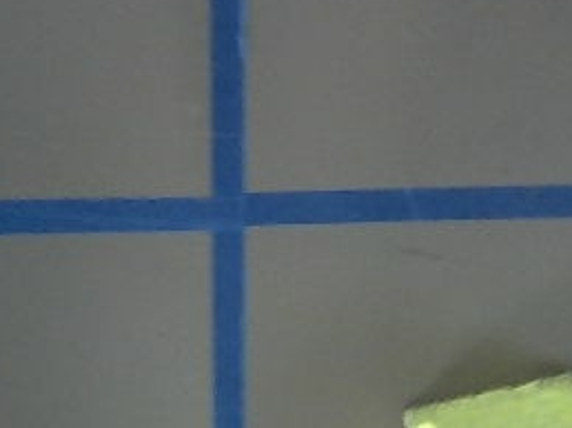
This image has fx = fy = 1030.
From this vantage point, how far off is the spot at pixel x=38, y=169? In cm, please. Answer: About 28.9 cm
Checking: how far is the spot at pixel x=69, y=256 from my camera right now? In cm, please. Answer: About 29.5 cm
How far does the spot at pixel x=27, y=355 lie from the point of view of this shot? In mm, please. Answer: About 296 mm
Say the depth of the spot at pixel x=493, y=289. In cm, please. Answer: About 32.6 cm
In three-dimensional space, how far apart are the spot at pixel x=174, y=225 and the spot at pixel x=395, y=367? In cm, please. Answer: About 8.3 cm
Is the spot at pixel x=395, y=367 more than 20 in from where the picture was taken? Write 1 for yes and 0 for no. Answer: 0
